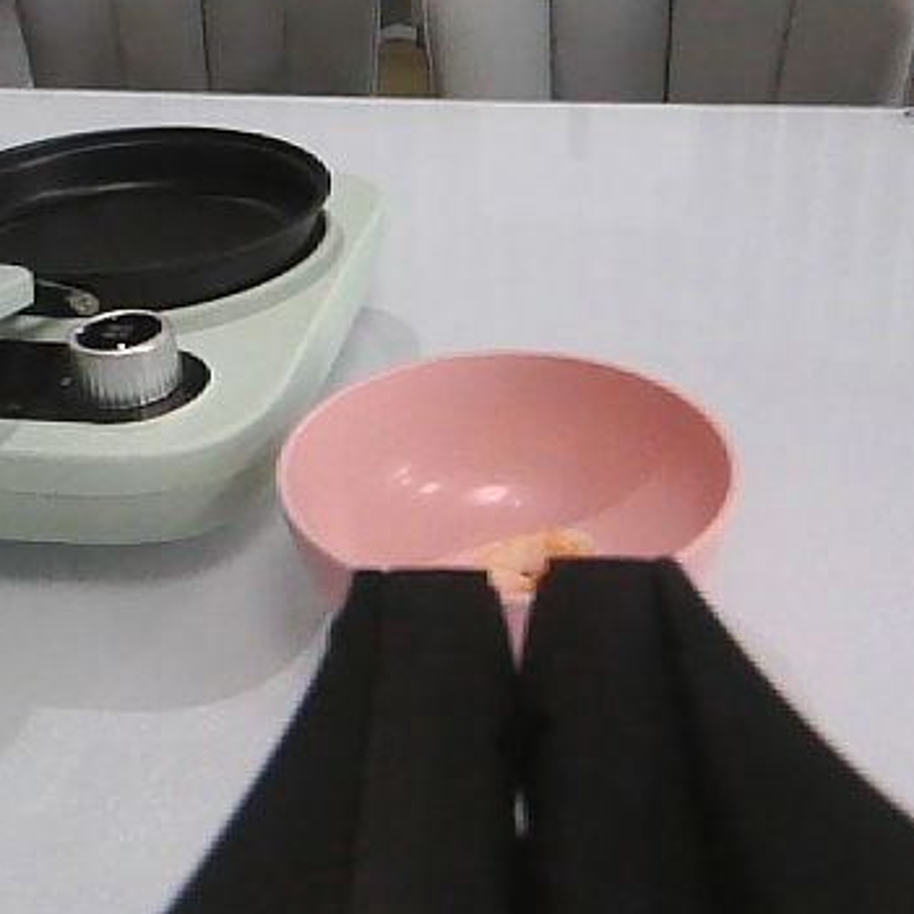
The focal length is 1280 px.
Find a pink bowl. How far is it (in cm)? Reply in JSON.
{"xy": [433, 459], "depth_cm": 41.8}
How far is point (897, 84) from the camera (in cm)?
118.0
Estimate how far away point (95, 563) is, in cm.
42.4
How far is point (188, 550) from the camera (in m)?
0.430
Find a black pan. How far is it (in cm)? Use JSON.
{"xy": [121, 217], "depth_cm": 55.4}
